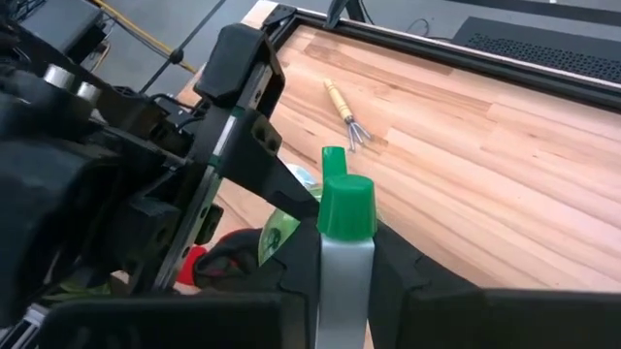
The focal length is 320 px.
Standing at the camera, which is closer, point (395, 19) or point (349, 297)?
point (349, 297)

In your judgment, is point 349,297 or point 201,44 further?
point 201,44

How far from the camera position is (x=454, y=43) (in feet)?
2.283

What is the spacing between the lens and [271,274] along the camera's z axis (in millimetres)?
64

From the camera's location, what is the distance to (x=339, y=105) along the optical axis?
1.730 feet

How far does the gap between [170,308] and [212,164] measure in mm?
113

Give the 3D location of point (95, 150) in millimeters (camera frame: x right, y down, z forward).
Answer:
(-74, -9, 108)

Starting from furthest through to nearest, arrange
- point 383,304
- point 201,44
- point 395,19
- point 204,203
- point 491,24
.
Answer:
point 201,44, point 395,19, point 491,24, point 204,203, point 383,304

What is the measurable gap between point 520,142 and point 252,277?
0.445 meters

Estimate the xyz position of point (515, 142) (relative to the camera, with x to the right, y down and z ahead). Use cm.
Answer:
(26.8, -4.3, 40.2)

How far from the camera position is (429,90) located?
484 millimetres

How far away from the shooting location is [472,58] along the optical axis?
0.466 meters

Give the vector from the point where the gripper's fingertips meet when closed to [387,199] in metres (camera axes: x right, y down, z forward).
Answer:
(0.101, 0.013, 0.330)

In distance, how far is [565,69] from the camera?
58.1cm

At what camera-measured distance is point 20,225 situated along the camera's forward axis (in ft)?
0.276

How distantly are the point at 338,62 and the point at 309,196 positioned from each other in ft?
1.647

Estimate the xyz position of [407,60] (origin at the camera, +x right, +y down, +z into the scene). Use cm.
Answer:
(16.6, -19.5, 52.5)

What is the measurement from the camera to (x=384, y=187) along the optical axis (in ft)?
1.472

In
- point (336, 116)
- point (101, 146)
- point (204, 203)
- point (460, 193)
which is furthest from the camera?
point (336, 116)

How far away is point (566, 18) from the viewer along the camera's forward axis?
1.346 meters

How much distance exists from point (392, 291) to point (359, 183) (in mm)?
27

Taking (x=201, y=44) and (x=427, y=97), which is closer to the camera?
(x=427, y=97)

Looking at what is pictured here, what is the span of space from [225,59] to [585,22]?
5.846 ft

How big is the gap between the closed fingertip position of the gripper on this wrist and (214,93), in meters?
0.074

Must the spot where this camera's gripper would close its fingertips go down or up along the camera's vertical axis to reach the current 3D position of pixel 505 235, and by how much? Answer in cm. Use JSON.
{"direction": "down", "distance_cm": 5.0}

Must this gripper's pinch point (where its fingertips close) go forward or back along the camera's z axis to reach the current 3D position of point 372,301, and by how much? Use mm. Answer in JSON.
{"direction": "back", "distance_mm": 24}

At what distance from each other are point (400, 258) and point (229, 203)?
19.96 inches
